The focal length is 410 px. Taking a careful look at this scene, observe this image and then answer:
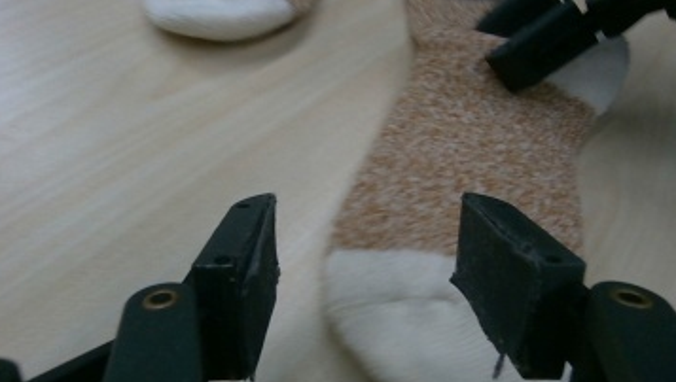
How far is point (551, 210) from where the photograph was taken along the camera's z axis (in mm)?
178

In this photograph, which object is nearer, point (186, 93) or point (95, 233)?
point (95, 233)

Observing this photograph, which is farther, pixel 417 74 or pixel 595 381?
pixel 417 74

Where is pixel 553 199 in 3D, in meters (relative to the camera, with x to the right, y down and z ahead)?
(0.095, 0.004, 0.181)

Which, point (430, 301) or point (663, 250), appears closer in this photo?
point (430, 301)

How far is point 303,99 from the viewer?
20.8 cm

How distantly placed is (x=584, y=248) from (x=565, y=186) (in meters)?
0.030

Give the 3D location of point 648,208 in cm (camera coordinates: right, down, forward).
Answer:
(14.8, 0.9, 19.5)

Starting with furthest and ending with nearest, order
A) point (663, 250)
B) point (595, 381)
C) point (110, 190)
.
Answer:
point (663, 250) > point (110, 190) > point (595, 381)

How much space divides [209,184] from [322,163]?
50 mm

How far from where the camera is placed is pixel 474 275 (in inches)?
3.66

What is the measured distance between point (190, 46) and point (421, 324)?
0.183 meters

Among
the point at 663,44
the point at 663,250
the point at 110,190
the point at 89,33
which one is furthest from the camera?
the point at 663,44

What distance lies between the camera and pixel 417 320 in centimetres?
13.5

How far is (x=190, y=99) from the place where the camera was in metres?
0.196

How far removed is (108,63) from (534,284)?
0.706 ft

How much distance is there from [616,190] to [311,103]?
0.155 meters

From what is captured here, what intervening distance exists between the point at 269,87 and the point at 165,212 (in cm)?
8.6

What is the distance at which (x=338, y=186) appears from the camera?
178mm

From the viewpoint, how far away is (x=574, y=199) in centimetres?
18.4

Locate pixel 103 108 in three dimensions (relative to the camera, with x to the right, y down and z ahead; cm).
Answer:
(-10.7, -3.7, 18.5)

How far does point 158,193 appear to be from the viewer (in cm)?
16.3

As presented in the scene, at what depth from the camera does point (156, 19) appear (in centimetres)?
21.6
